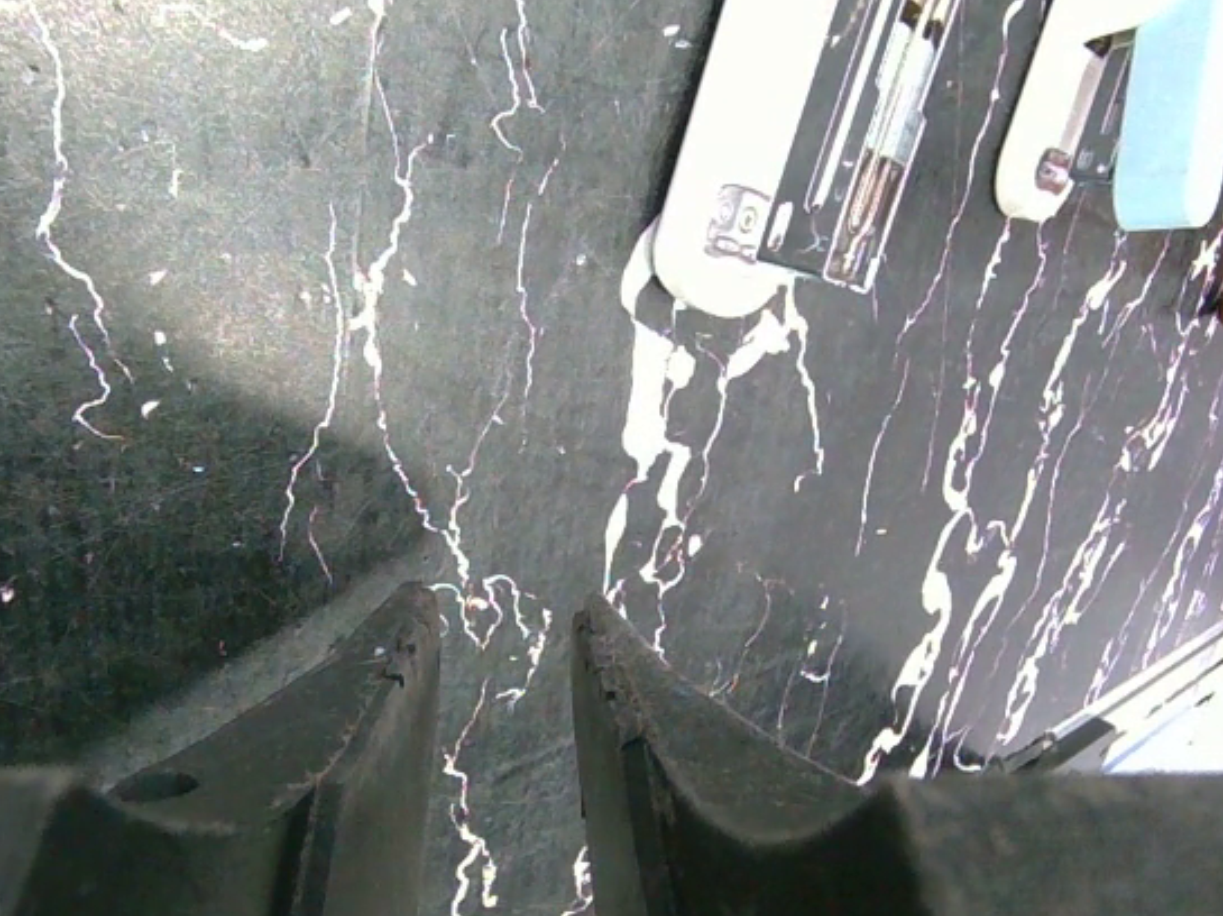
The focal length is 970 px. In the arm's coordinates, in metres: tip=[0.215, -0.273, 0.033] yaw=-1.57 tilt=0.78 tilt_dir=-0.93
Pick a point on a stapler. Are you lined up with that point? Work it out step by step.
Stapler: pixel (1172, 187)
Where the gripper would land if it went straight down: (425, 557)
Offset right in the picture ≈ 0.165 m
Offset up in the picture ≈ 0.051 m
Picture right, in the arm's axes = (cos(yaw), sin(yaw)) = (cos(-1.57), sin(-1.57)) = (0.001, -1.000)
Picture up, in the arm's axes = (-sin(yaw), cos(yaw)) = (1.000, 0.001)
Move = offset right * picture right + offset up * picture up = 0.165 * (0.001, -1.000) + 0.051 * (1.000, 0.001) = (0.051, -0.165) m
New position = tip + move = (0.215, -0.273) + (0.051, -0.165) = (0.266, -0.438) m
Distance to move = sqrt(0.051^2 + (-0.165)^2) = 0.173 m
Lined up (within 0.02 m)? 0.173 >= 0.02, so no
